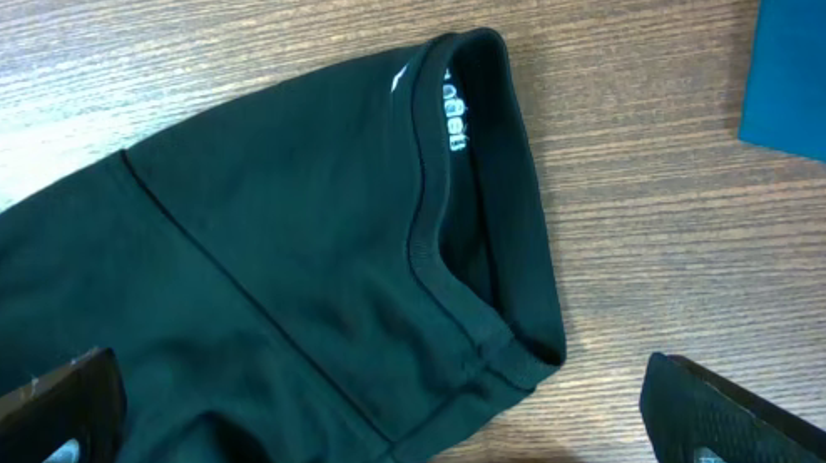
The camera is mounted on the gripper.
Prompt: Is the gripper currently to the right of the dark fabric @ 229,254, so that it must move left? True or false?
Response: True.

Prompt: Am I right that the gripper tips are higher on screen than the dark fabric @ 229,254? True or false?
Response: False.

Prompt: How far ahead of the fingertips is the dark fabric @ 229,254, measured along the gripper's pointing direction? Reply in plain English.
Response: In the pointing direction, the distance still to close between the jaws and the dark fabric @ 229,254 is 123 millimeters.

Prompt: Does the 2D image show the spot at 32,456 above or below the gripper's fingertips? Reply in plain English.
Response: In the 2D image, the spot at 32,456 is below the gripper's fingertips.

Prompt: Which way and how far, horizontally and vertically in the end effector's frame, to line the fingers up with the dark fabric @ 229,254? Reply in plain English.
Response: Aligning the claw with the dark fabric @ 229,254 in the tool frame takes 70 millimeters to the left and 53 millimeters down.

